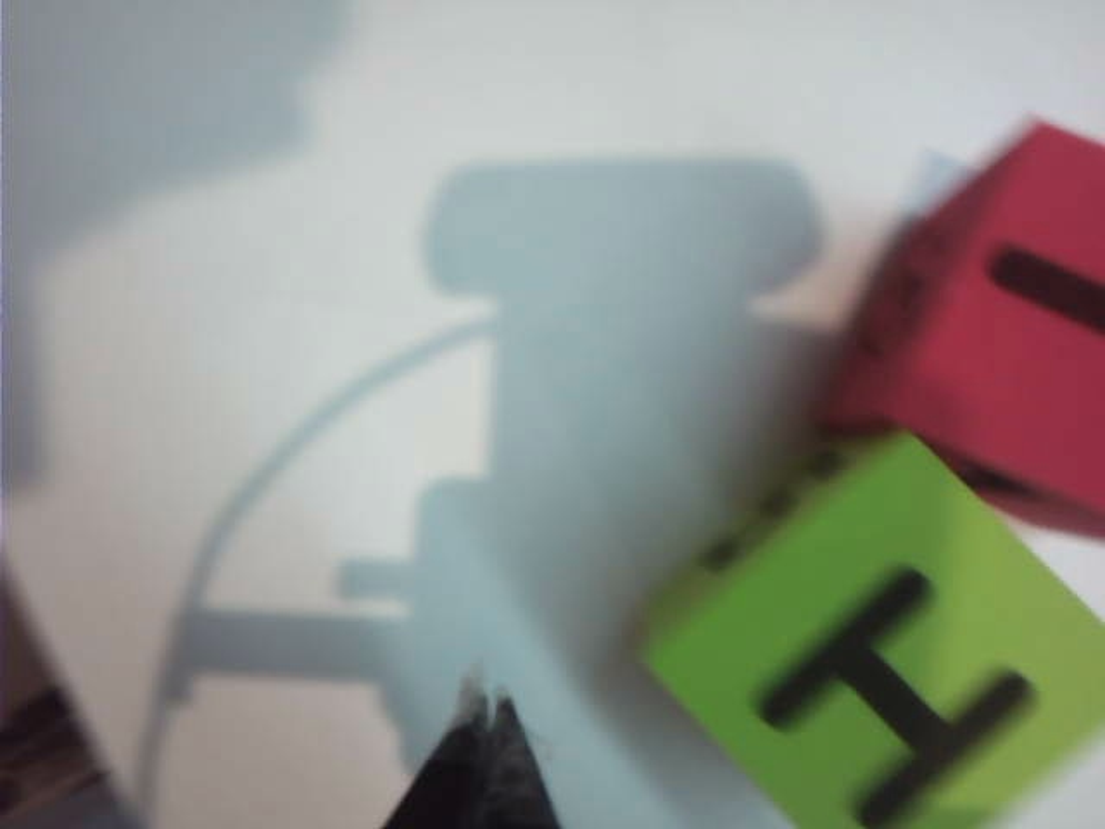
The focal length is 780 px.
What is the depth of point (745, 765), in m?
0.115
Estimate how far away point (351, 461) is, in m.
0.175
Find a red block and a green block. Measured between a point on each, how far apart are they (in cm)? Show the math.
Red block: pixel (976, 344), depth ≈ 11.5 cm
Green block: pixel (872, 646), depth ≈ 11.4 cm
Offset in the image plane ≈ 4.6 cm
Depth offset = 11.5 − 11.4 = 0.1 cm
Distance = √(offset in the image plane² + depth offset²) = √(4.6² + 0.1²) = 4.6 cm
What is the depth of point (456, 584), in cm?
17.1
